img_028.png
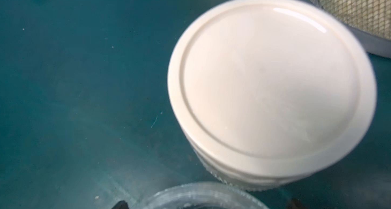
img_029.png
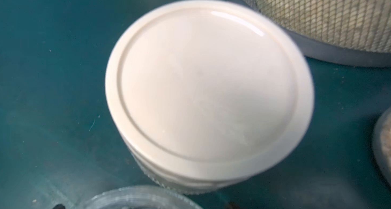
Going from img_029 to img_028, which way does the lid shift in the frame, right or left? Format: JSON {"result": "right"}
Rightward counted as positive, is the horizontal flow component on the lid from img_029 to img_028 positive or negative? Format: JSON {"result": "positive"}
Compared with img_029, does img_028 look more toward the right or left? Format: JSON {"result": "left"}
